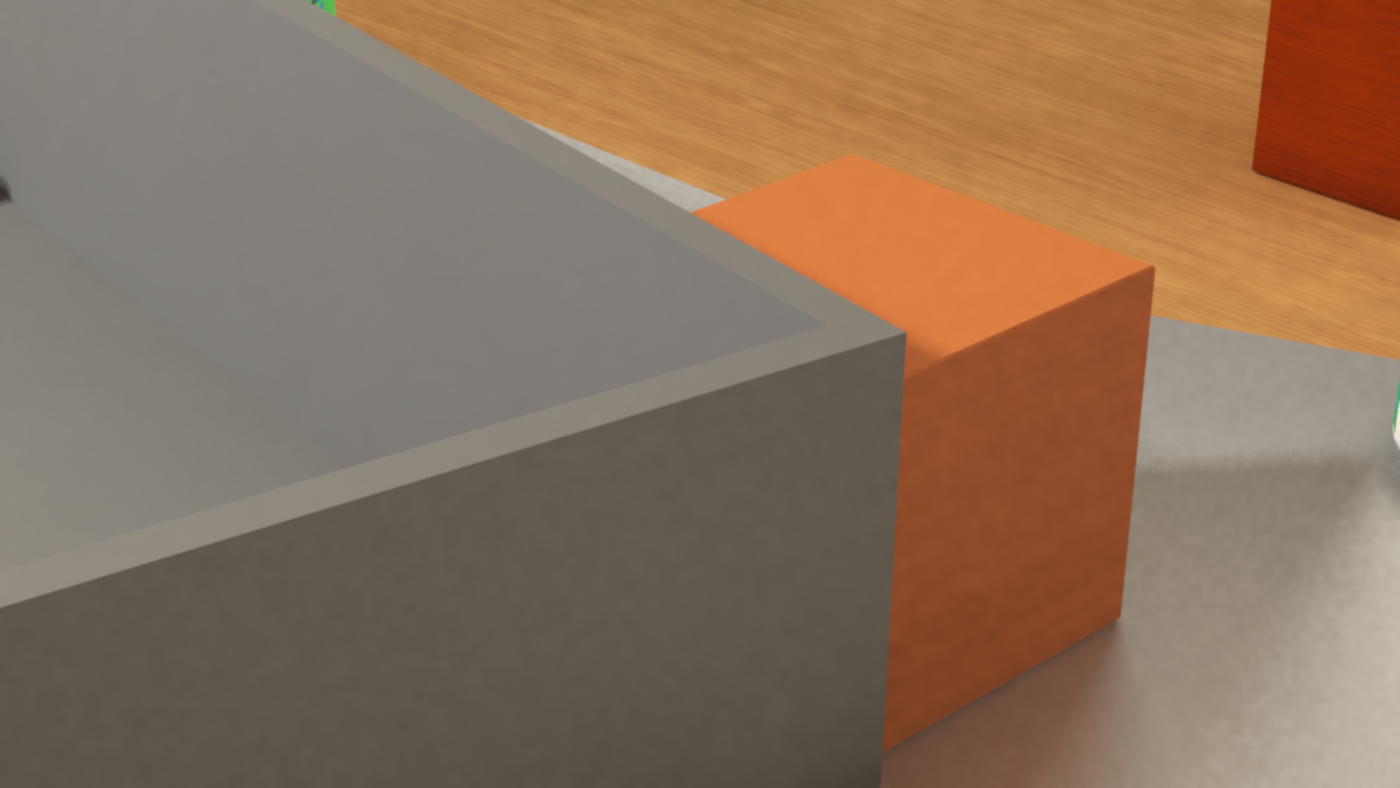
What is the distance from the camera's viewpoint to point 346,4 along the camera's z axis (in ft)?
8.503

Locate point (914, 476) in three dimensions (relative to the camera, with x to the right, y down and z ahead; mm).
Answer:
(28, 11, 369)

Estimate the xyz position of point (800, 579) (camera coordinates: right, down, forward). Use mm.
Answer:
(12, 22, 338)

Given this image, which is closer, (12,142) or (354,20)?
(12,142)

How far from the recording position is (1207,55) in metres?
2.510

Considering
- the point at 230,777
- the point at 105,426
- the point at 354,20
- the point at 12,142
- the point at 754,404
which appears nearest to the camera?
the point at 230,777

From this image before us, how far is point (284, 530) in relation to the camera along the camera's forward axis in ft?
0.946

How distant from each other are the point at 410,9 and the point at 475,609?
231.8cm

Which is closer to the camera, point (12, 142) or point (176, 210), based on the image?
point (176, 210)

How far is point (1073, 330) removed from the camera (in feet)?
1.261

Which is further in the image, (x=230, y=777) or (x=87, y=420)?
(x=87, y=420)

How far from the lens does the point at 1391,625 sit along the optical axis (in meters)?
0.420

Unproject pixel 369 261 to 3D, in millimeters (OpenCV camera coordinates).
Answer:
(-51, -20, 429)

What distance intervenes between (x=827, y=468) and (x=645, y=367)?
45mm

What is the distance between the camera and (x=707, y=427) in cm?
31.9

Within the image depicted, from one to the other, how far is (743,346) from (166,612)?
9.3cm

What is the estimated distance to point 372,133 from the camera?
0.417 m

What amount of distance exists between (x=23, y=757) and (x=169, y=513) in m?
0.159

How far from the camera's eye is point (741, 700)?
339 mm

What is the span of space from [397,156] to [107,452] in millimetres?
81

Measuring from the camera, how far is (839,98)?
2.392 metres

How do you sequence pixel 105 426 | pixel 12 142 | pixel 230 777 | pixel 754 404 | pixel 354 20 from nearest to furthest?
1. pixel 230 777
2. pixel 754 404
3. pixel 105 426
4. pixel 12 142
5. pixel 354 20

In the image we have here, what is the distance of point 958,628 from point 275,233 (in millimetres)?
137
